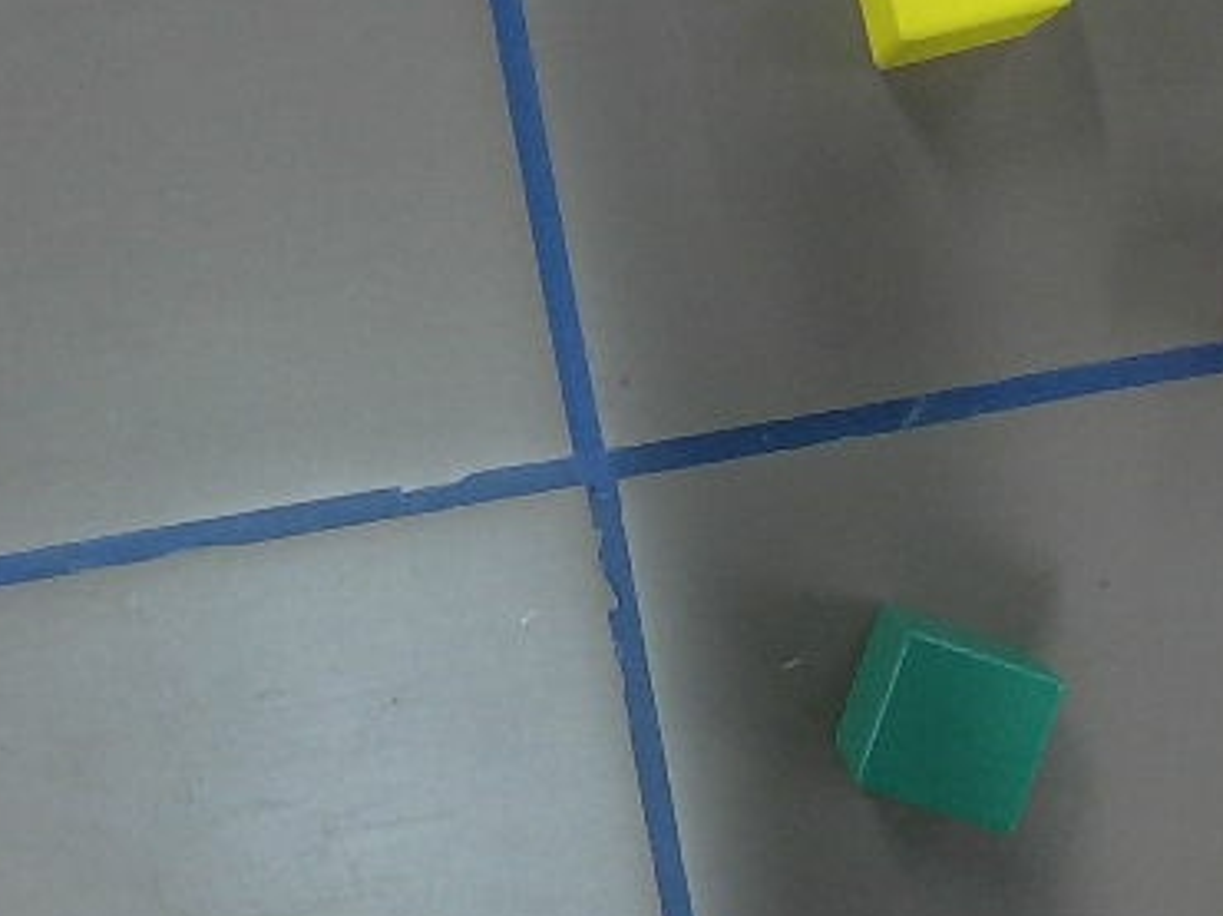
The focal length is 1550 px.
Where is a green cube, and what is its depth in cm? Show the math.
Location: (946, 725)
Opposite edges: (854, 690), (1042, 755)
Apparent span = sqrt((1042 - 854)^2 + (755 - 690)^2) = 199 px
Actual span: about 5.8 cm
Depth = focal length * actual span / apparent span = 1550 * 5.8 / 199 = 45.2 cm
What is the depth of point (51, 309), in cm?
49.2
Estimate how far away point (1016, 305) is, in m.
0.488
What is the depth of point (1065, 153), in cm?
48.1
